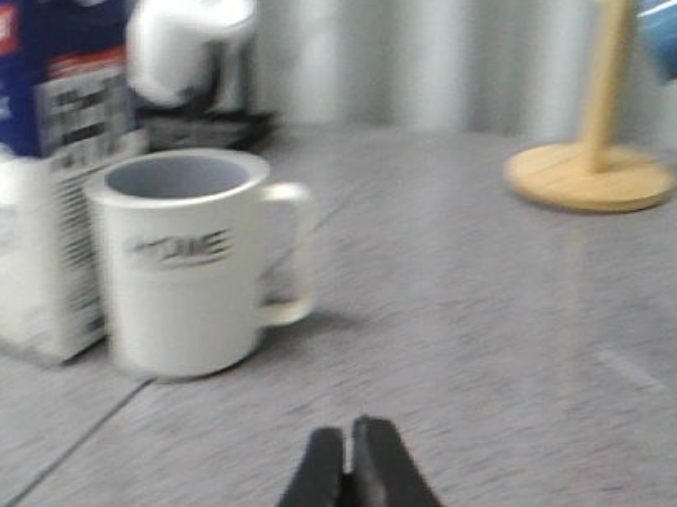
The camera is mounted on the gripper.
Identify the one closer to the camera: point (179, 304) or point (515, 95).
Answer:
Point (179, 304) is in front.
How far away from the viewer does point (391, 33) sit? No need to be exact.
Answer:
81cm, roughly.
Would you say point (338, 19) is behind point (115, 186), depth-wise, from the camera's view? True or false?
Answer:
True
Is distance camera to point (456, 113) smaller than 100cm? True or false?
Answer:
True
